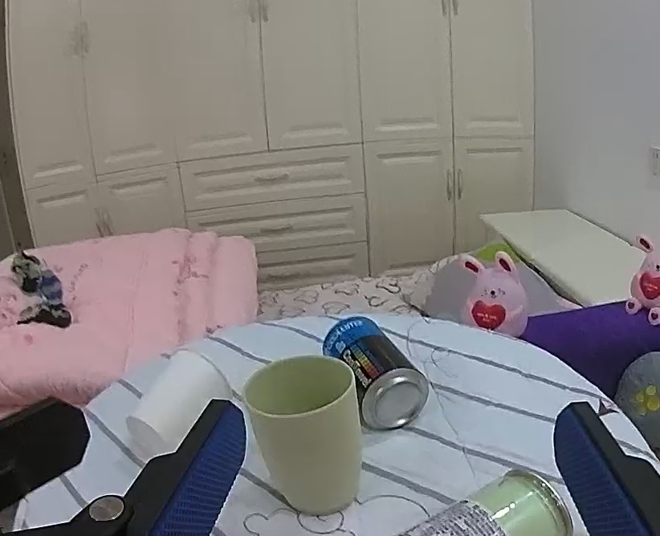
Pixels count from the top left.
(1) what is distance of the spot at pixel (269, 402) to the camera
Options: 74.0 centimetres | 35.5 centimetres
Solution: 35.5 centimetres
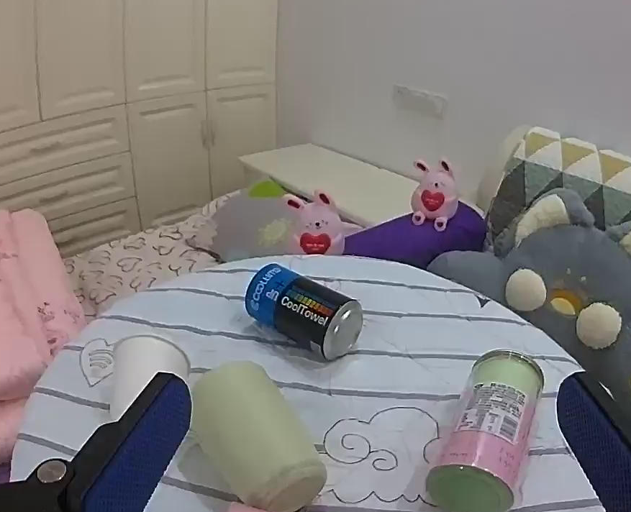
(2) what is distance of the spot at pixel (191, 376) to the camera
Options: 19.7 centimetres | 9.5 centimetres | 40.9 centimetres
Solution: 40.9 centimetres
